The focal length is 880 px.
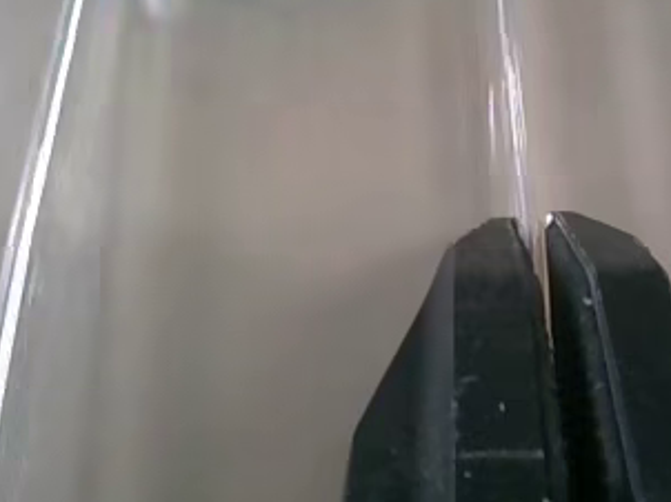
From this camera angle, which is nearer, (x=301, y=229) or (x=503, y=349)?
(x=503, y=349)

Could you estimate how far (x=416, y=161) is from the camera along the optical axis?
0.112 m

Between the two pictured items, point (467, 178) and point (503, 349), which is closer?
point (503, 349)

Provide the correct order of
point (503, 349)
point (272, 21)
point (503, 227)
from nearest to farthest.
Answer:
point (503, 349)
point (503, 227)
point (272, 21)

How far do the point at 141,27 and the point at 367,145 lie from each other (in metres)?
0.036

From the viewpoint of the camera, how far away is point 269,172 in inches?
4.45

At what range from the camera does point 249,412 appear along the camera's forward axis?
0.327 ft

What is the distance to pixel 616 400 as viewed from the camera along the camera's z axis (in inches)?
2.50

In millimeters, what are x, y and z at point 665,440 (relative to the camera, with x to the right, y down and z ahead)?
(23, 14, 60)

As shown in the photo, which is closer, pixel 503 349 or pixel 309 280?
pixel 503 349

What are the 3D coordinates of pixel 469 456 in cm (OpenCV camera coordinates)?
(0.9, 1.4, 6.0)

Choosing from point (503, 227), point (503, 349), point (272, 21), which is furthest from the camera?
point (272, 21)

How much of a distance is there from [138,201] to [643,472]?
0.240 ft

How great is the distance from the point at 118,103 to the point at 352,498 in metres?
0.072

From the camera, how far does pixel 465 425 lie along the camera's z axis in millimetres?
63

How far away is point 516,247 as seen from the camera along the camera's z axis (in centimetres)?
8.6

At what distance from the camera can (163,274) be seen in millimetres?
108

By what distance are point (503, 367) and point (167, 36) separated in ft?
0.247

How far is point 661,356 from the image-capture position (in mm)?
67

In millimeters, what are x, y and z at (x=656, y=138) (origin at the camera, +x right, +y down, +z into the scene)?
(41, -14, 107)

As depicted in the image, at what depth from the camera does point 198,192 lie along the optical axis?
11.2cm

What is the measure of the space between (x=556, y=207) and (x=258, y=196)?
3.7 centimetres

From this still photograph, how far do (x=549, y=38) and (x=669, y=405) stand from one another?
6.5 cm
